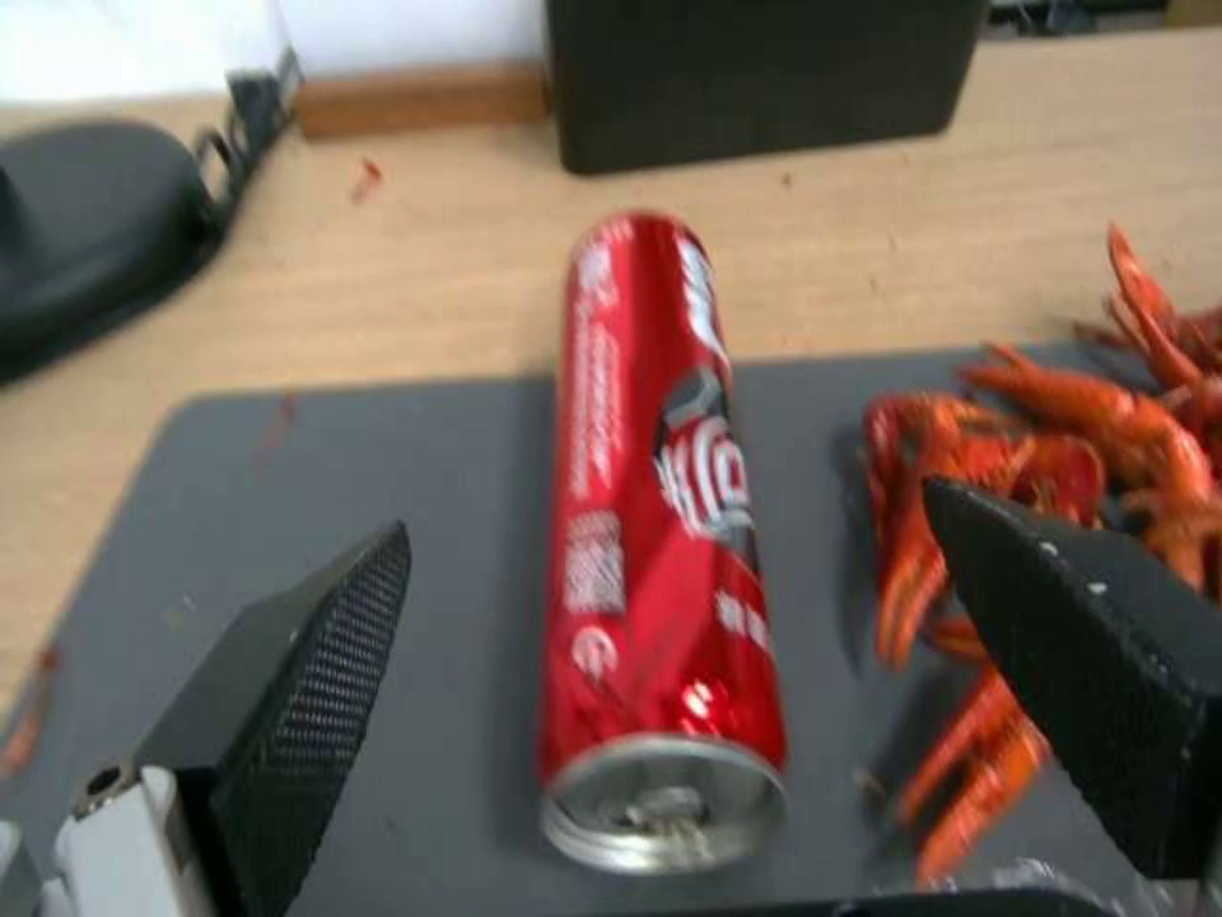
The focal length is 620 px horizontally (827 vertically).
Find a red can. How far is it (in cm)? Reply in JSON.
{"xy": [663, 730], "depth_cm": 12.6}
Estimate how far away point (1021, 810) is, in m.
0.157
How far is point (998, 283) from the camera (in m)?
0.282
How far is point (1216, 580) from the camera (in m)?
0.166
